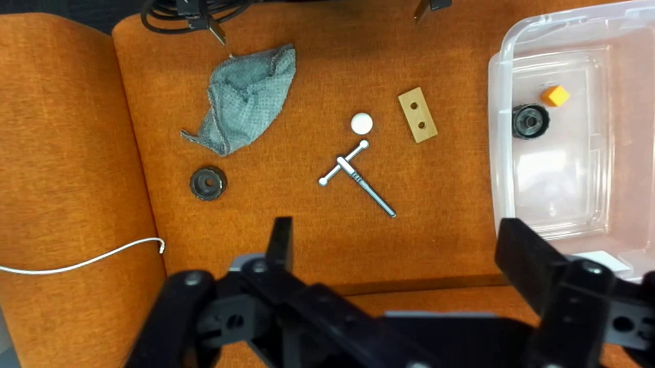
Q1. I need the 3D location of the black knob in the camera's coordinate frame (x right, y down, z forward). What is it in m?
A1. (0.341, -0.110, 0.632)

